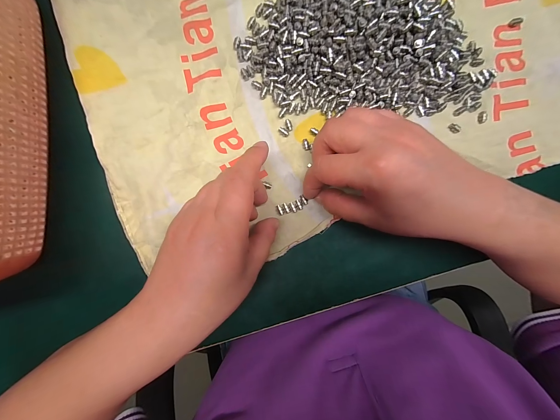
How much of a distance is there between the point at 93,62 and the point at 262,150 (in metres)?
0.177

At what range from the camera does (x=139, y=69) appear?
0.694 ft

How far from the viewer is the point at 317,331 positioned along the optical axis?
227 mm

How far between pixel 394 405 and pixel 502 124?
262 mm

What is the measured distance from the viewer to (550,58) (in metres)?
0.218

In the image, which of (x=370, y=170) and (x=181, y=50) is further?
(x=181, y=50)

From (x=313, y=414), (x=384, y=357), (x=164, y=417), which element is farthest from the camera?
(x=164, y=417)

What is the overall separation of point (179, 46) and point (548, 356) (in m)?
0.418

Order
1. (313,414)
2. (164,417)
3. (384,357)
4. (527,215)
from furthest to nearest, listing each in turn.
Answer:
(164,417) > (384,357) > (313,414) > (527,215)

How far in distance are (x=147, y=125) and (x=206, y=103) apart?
5.6cm

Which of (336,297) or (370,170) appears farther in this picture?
(336,297)

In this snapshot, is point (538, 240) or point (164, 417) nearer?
point (538, 240)

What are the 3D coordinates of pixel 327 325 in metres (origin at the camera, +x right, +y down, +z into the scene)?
(0.046, 0.113, 0.231)

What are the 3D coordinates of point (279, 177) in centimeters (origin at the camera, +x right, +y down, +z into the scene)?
(-0.1, -3.0, 21.9)

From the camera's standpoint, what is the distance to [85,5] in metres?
0.206

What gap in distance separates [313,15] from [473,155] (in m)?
0.188

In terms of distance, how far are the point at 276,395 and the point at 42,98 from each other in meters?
0.305

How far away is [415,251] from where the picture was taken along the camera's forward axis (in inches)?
8.65

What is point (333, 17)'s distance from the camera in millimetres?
194

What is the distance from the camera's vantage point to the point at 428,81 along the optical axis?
21.2cm

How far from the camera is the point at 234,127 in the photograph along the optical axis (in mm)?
217

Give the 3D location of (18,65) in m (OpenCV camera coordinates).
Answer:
(-0.192, -0.106, 0.174)

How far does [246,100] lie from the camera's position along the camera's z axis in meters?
0.215
